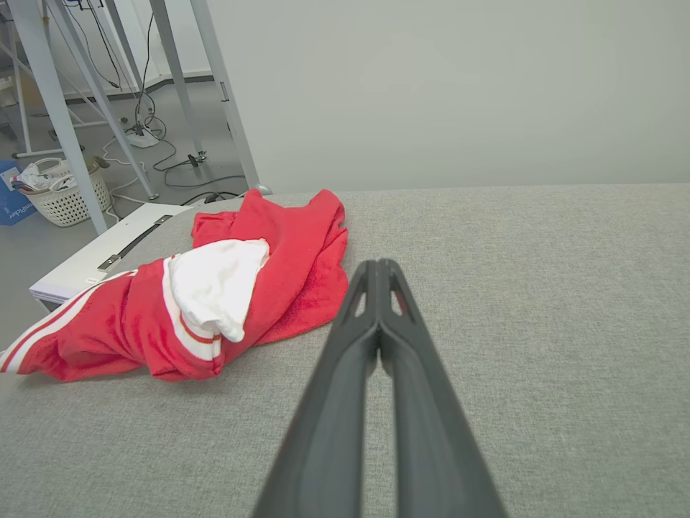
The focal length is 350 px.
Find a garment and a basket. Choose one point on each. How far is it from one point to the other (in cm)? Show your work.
Garment: pixel (149, 319), depth ~ 24.2 cm
Basket: pixel (59, 203), depth ~ 112.5 cm
Offset in the image plane ~ 87.5 cm
Depth offset = 112.5 - 24.2 = 88.3 cm
Straight-line distance = sqrt(offset in the image plane**2 + depth offset**2) = sqrt(87.5**2 + 88.3**2) = 124.3 cm
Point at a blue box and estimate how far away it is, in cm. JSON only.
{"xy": [1, 200], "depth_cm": 117.9}
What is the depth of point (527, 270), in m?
0.304
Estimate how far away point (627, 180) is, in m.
0.626
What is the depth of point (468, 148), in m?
0.636
